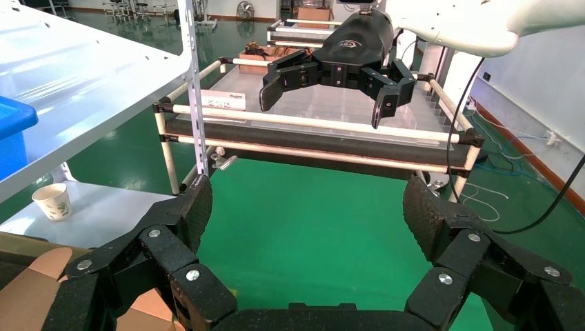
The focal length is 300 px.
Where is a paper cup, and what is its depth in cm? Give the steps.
Location: (50, 196)
Edges: (47, 186), (56, 220)
Apparent size = √((56 - 47)² + (220 - 186)²) = 35 px
True size ≈ 9.4 cm
Depth = focal length · true size / apparent size = 300 · 9.4 / 35 = 80.6 cm
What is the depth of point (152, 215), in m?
0.12
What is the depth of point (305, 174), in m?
0.83
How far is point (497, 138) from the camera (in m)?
2.73
